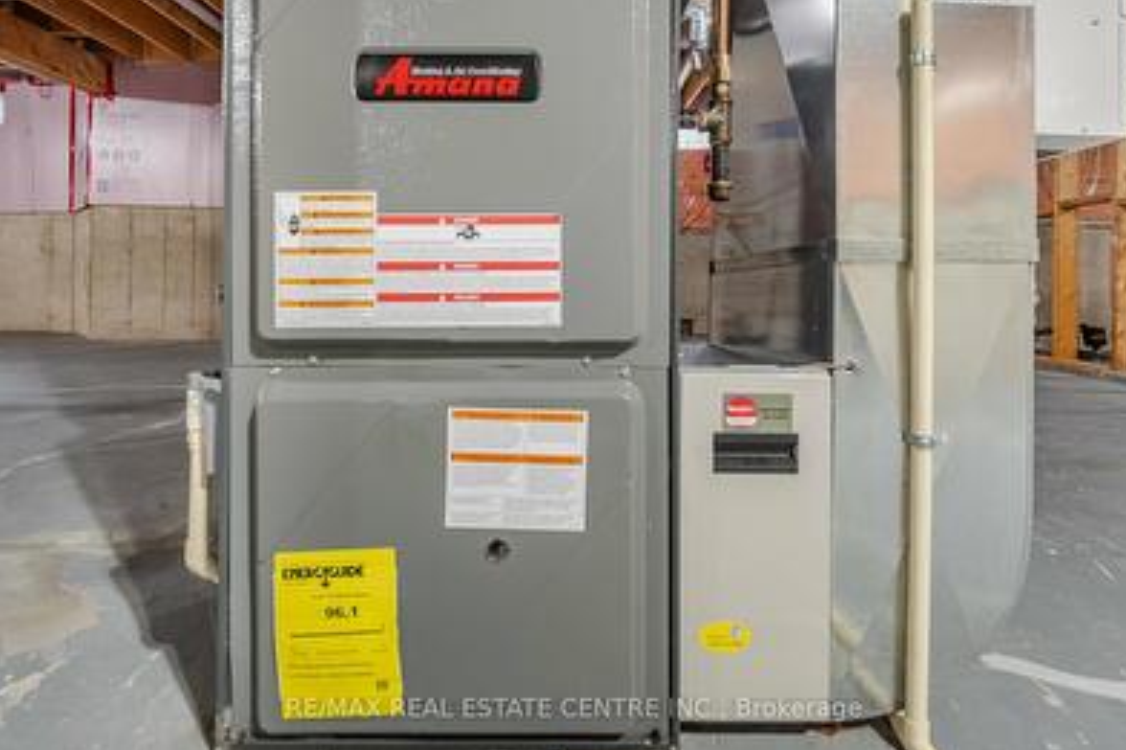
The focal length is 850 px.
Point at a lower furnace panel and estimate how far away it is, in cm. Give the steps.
Position in the image: (461, 556)
Endpoints: (236, 429), (667, 642)
Size in pixels = √((667 − 236)² + (642 − 429)²) = 481 px
Physical size ≈ 48.1 cm
Depth = focal length × physical size ÷ size in pixels = 850 × 48.1 ÷ 481 = 85.0 cm
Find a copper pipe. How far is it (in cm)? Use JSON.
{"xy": [722, 41], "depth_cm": 97.3}
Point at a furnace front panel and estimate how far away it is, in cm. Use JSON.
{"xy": [446, 317], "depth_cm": 83.9}
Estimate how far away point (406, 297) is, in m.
0.839
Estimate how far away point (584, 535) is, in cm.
84.9
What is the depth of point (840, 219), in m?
0.918
